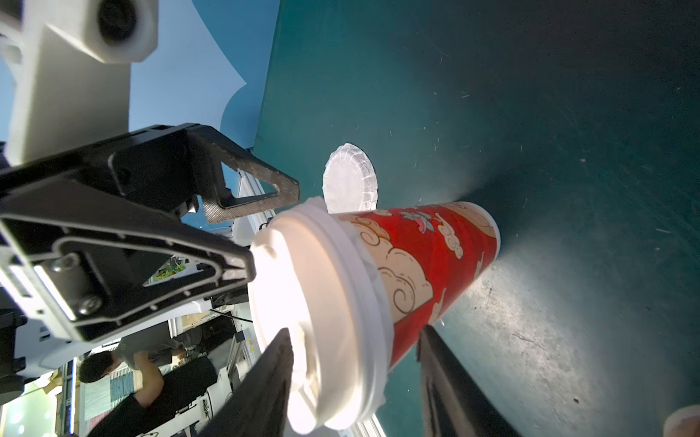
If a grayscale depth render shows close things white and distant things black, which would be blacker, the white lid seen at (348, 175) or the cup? the white lid
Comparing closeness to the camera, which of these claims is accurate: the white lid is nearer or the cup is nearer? the cup is nearer
